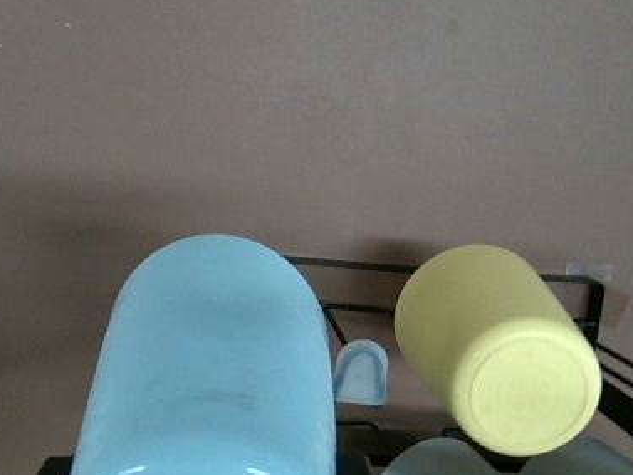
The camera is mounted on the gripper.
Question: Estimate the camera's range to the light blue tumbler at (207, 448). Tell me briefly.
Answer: Depth: 0.127 m.

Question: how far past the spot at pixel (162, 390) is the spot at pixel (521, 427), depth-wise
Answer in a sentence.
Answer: It's 0.117 m farther away.

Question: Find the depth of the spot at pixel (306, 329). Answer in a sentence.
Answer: It's 0.177 m away.

